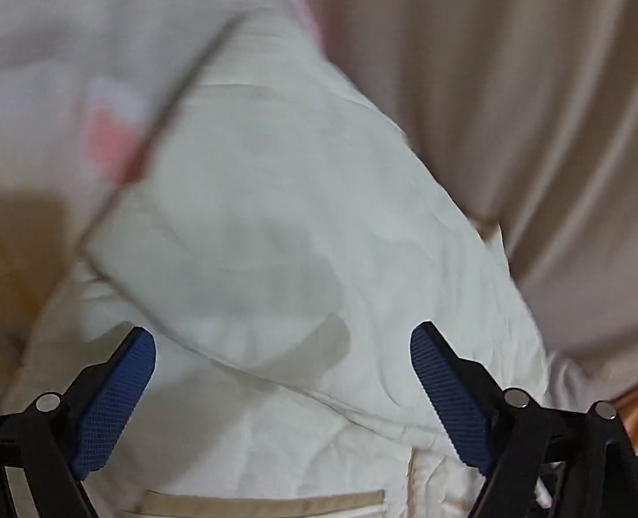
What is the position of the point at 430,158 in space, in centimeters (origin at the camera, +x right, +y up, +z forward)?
(13.1, 11.3, 39.1)

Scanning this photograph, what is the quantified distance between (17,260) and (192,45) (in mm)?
155

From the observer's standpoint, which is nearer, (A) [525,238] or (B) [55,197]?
(B) [55,197]

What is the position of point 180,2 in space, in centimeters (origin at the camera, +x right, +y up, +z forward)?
(-8.1, 15.7, 16.7)

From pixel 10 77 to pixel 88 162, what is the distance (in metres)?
0.061

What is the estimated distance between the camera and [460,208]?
0.435 metres

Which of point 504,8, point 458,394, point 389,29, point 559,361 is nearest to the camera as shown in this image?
point 458,394

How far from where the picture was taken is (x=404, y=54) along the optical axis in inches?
11.83

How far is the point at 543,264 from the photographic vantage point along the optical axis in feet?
1.550

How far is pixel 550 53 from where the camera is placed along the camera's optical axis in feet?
0.793

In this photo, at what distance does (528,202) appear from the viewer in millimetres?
391

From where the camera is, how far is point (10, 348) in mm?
92

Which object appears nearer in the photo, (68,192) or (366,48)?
(68,192)

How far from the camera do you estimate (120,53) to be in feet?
0.470

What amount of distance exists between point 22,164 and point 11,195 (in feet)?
0.048

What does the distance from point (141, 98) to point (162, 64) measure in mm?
28

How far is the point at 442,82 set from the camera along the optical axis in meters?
0.311

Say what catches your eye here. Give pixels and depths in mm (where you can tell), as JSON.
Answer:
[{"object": "cream quilted jacket", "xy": [281, 223]}, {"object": "tan-edged pocket", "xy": [264, 505]}, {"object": "beige curtain", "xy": [511, 27], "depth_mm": 239}]
